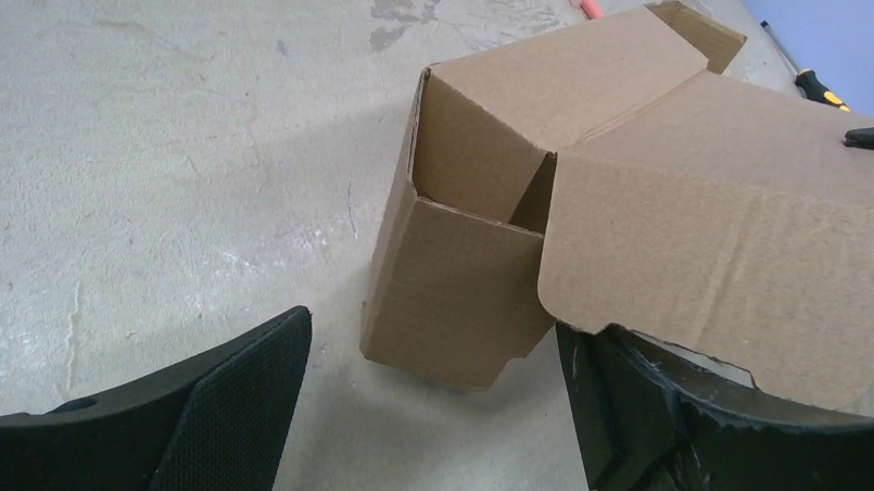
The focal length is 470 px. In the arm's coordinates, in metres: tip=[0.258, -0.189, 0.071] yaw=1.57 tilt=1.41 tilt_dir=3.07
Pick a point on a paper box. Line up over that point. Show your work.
Paper box: pixel (635, 192)
Going straight down, the gripper lands at: (440, 310)
Offset right in the image ≈ 0.026 m
Offset up in the image ≈ 0.012 m
Image right, in the arm's axes = (cos(yaw), sin(yaw)) = (cos(1.57), sin(1.57)) = (0.001, 1.000)
Image up, in the arm's axes = (-sin(yaw), cos(yaw)) = (-1.000, 0.001)
Move = offset right × image right + offset up × image up = 0.026 × (0.001, 1.000) + 0.012 × (-1.000, 0.001) = (-0.012, 0.026) m
New position = tip + move = (0.258, -0.189) + (-0.012, 0.026) = (0.246, -0.163) m
Length of the move = √((-0.012)² + 0.026²) = 0.029 m
Lined up already (within 0.02 m)? 0.029 ≥ 0.02, so no
